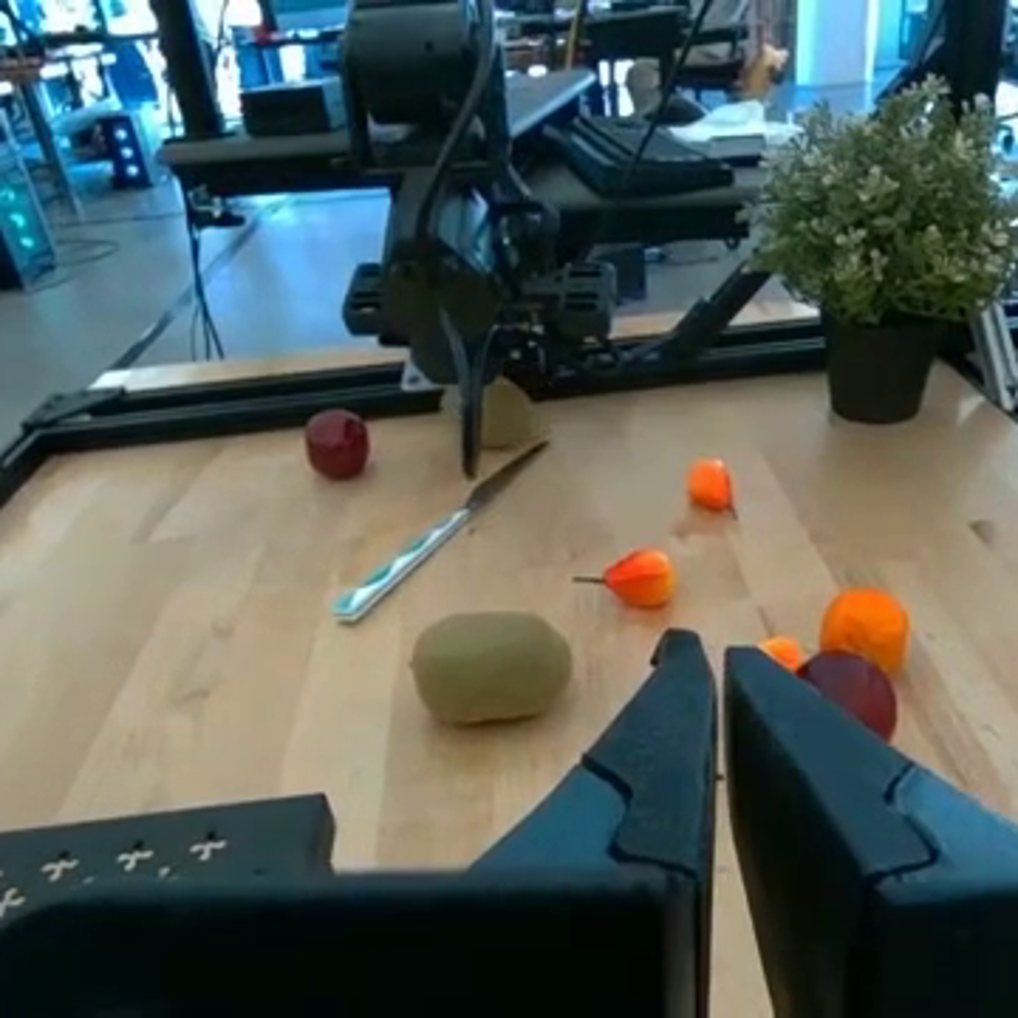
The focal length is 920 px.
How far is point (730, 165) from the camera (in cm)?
106.0
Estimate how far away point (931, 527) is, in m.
0.54
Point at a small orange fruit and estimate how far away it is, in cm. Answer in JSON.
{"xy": [863, 632], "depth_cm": 40.5}
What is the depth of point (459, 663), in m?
0.40
